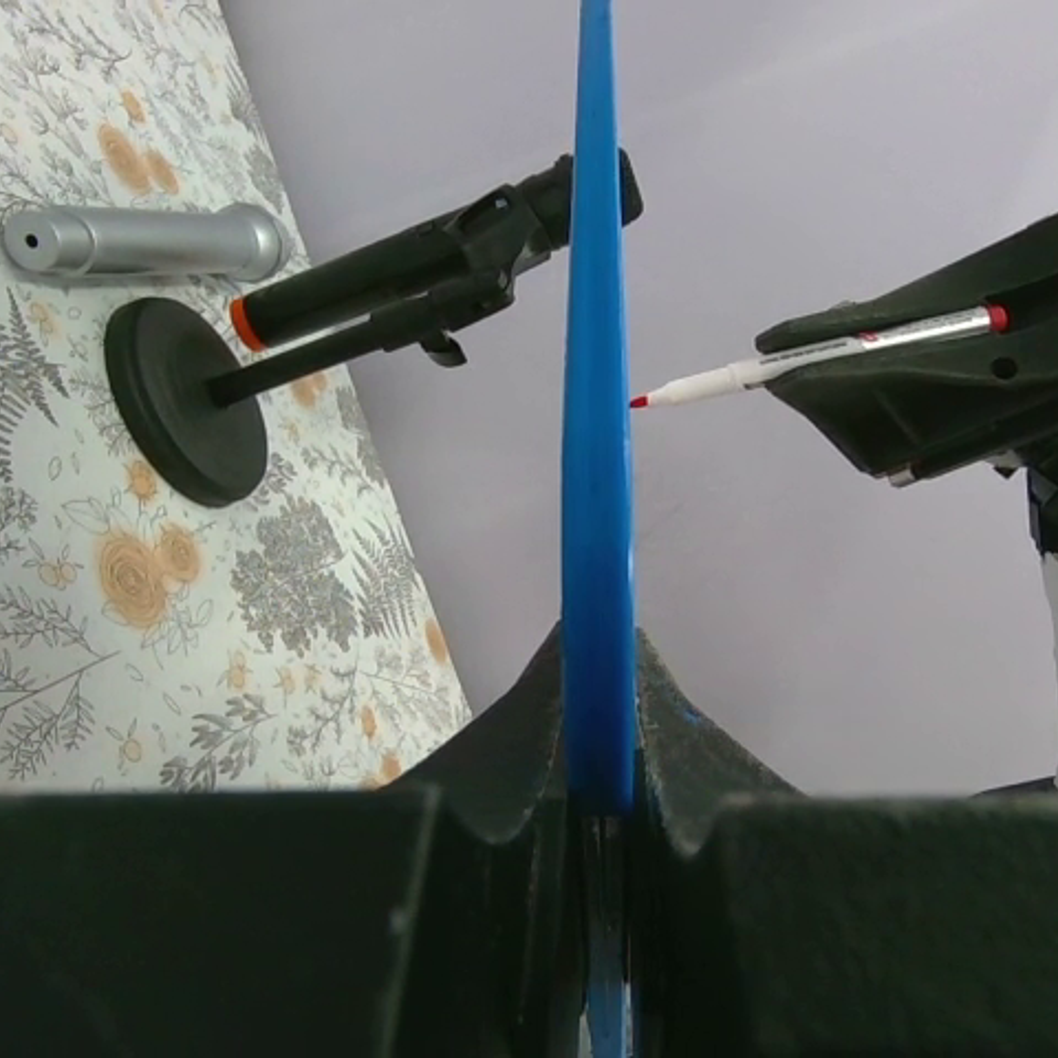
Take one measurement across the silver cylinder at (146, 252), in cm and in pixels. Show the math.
True size ≈ 3.0 cm
Endpoints: (146, 212), (146, 274)
Size in the image = 274 - 212 = 62 px
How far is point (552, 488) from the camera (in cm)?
78.5
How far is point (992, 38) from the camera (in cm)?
71.5
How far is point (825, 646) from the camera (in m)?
0.797
